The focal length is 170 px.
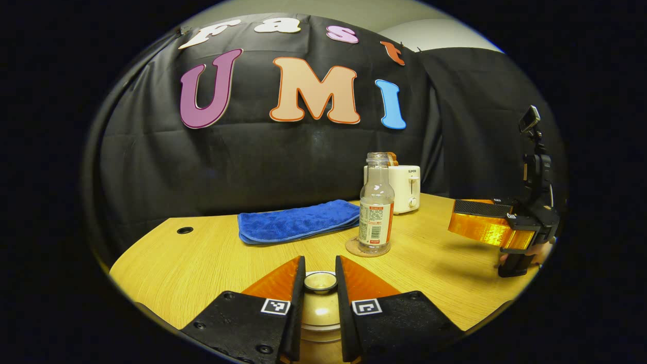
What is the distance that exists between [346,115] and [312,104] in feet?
0.455

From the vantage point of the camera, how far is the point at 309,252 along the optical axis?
27.5cm

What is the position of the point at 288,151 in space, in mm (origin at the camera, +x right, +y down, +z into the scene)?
(-116, -117, 531)

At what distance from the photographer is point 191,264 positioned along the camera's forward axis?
0.612 ft

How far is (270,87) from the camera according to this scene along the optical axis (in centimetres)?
45.9

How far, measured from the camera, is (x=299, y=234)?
1.081 feet

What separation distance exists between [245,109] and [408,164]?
0.723m

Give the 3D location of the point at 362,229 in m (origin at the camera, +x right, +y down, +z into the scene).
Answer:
(0.066, 0.089, 0.259)

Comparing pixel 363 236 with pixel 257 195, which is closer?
pixel 363 236

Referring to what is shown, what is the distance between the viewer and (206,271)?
0.181 m

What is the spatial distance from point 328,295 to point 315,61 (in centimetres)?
76.2

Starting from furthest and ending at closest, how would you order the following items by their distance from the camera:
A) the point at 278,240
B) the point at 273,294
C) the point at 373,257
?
the point at 278,240
the point at 373,257
the point at 273,294

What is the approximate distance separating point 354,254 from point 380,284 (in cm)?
18.3

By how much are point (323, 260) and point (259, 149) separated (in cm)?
42.1

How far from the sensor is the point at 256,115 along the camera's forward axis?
466 mm

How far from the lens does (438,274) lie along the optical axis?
6.33 inches

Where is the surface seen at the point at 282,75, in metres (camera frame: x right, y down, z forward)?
(-0.143, -0.429, 0.460)

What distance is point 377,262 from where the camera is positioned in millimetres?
228

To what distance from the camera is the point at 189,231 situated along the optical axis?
32.6cm

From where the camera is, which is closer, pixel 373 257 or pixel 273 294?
pixel 273 294

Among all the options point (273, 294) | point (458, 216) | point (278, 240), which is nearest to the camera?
point (273, 294)

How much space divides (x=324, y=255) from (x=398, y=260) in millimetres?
128

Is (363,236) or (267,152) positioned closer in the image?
(363,236)
